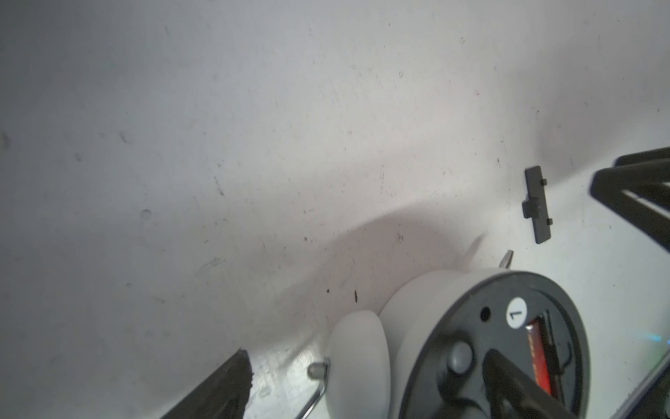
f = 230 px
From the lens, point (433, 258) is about 15.6 cm away.
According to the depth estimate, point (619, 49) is 22.9 cm from the camera.
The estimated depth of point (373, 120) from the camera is 14.2 cm.
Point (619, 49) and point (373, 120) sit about 28.2 cm from each other.
